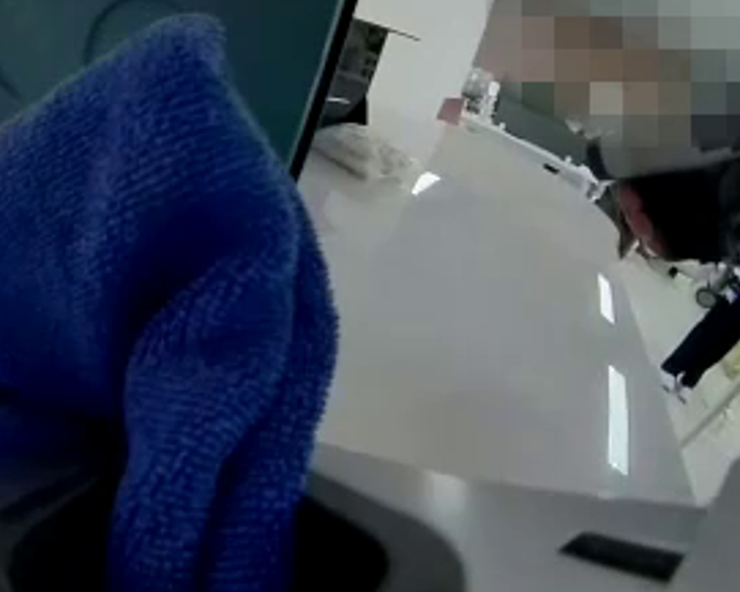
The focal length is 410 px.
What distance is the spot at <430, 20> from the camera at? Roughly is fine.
Approximately 104 cm

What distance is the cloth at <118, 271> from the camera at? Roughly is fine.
Approximately 6 cm

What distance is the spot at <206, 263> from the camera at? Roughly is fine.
Approximately 7 cm

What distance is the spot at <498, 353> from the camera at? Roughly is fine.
Approximately 25 cm

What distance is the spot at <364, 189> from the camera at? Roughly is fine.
Approximately 35 cm

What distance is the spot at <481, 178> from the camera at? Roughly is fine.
Approximately 54 cm

